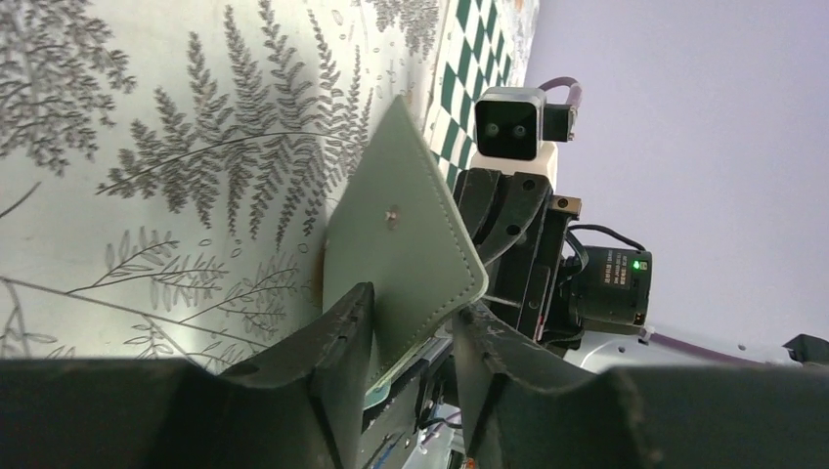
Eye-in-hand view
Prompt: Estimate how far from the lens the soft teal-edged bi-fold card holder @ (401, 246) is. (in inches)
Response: Maybe 6 inches.

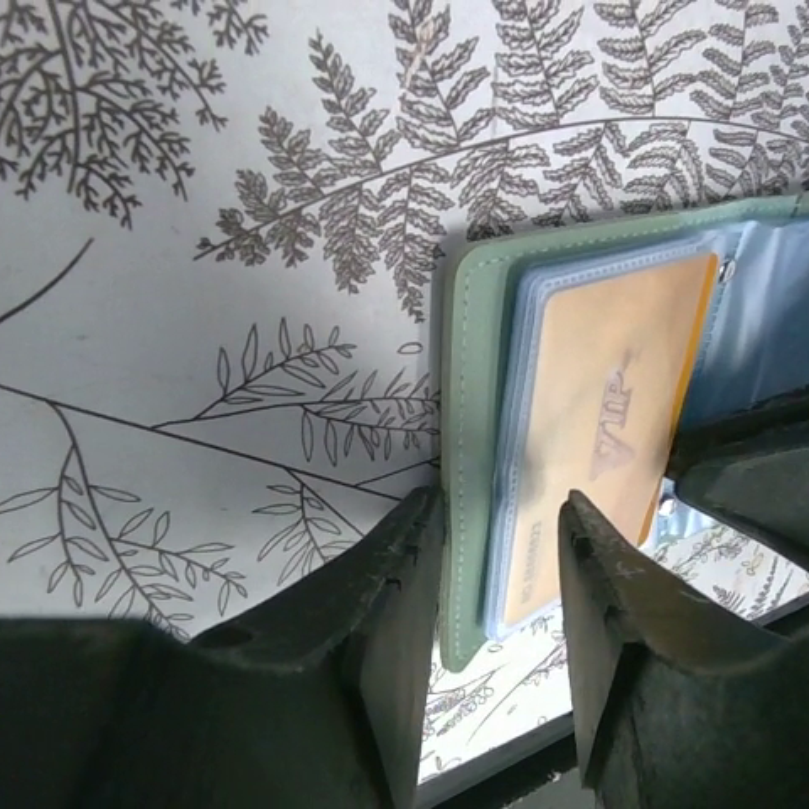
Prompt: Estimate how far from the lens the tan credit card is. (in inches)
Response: Maybe 6 inches.

